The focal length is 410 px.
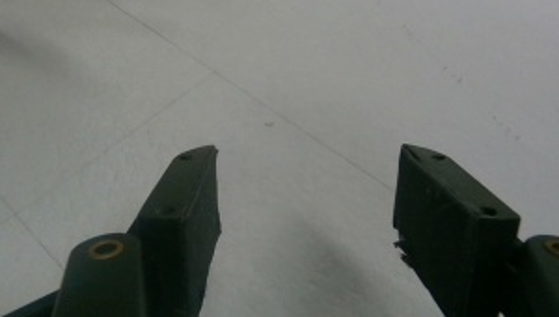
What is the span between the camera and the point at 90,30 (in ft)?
0.61

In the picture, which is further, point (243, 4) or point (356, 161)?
point (243, 4)

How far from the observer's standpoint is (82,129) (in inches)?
6.04

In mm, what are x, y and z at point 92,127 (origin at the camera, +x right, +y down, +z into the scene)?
(-72, -12, 154)

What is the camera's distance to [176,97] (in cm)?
16.6

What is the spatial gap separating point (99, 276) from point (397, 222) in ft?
0.22

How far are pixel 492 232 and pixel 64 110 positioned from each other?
0.15m

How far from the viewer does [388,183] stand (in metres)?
0.15

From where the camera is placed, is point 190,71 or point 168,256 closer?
point 168,256

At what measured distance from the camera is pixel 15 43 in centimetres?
17.8

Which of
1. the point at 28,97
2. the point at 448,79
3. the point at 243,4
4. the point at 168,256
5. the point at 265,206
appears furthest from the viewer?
the point at 243,4

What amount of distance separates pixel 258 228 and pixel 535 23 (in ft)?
0.61

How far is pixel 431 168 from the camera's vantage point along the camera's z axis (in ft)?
0.28

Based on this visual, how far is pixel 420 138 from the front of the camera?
162 mm

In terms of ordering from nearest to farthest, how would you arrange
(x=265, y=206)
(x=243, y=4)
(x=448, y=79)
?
1. (x=265, y=206)
2. (x=448, y=79)
3. (x=243, y=4)

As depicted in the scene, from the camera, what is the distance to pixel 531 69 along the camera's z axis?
191mm

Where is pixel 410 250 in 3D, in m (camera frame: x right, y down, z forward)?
(0.030, 0.021, 0.093)

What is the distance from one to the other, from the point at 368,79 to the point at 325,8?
53 millimetres

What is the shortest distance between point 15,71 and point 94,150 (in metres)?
0.06

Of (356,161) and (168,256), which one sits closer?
(168,256)

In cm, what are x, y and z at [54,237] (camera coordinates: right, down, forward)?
(-7.2, 2.5, 12.8)

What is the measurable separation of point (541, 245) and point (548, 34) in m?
0.19

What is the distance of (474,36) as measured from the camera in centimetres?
20.2
